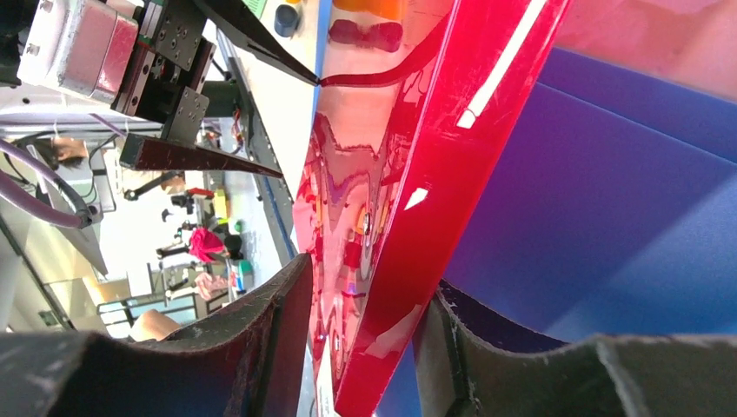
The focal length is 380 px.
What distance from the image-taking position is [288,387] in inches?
3.94

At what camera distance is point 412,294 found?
105 millimetres

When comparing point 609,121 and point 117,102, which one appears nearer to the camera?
point 609,121

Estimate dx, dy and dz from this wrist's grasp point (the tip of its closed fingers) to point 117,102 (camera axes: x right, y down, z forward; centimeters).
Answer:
(-14.5, -8.5, 7.1)

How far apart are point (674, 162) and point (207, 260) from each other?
336.0 centimetres

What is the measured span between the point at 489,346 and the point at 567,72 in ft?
0.317

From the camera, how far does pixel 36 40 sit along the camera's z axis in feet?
0.528

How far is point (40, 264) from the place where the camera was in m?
3.732

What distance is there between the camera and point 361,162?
8.59 inches

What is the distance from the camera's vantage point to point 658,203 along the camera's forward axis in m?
0.100

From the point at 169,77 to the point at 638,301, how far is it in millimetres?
296

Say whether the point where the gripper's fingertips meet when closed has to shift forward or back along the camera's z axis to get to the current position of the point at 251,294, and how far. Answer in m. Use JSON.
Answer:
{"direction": "back", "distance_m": 0.049}

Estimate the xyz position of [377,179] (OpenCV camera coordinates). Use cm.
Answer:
(0.4, -1.6, 19.1)

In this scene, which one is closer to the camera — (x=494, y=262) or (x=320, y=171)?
(x=494, y=262)

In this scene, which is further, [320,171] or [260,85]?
[260,85]

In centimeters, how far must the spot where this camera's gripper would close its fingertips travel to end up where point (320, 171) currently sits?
15.7

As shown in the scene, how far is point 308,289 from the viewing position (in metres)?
0.131

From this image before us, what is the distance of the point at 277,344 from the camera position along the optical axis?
87mm

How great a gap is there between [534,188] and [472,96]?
0.071 m

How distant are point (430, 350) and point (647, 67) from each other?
94 millimetres

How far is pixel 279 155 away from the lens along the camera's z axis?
18.93 inches

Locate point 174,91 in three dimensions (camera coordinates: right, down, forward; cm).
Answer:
(-13.6, -8.4, 26.1)

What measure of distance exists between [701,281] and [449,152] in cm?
7.2

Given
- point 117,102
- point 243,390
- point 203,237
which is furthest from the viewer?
point 203,237

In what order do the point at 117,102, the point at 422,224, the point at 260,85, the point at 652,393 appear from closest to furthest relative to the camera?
the point at 652,393, the point at 422,224, the point at 117,102, the point at 260,85

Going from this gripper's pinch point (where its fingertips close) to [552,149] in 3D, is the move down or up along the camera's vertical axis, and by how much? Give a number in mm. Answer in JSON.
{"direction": "up", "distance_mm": 41}

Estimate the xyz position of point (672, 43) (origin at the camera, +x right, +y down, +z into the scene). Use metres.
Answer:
(0.076, -0.042, 0.093)
